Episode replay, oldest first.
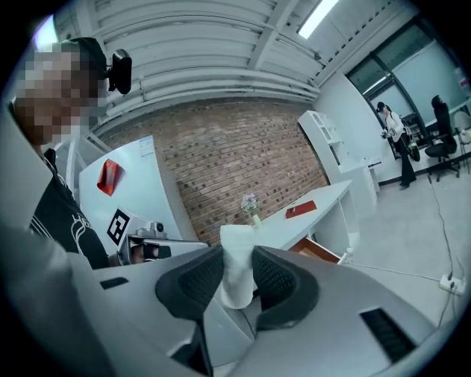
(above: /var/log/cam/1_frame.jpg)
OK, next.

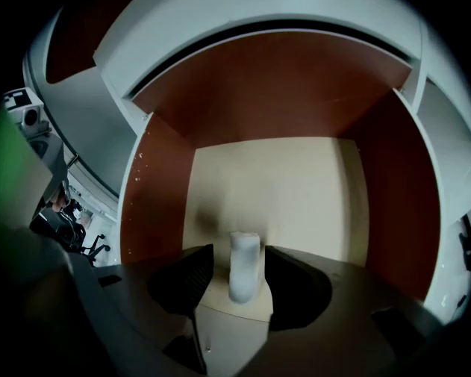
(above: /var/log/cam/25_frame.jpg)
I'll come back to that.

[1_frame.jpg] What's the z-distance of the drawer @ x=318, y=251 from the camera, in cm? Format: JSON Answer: {"estimate_cm": 60.4}
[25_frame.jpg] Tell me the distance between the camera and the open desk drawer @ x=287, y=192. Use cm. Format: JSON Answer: {"estimate_cm": 15.4}
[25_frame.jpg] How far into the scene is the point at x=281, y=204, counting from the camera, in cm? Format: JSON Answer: {"estimate_cm": 15.2}
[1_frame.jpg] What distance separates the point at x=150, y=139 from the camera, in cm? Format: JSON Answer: {"estimate_cm": 48.5}
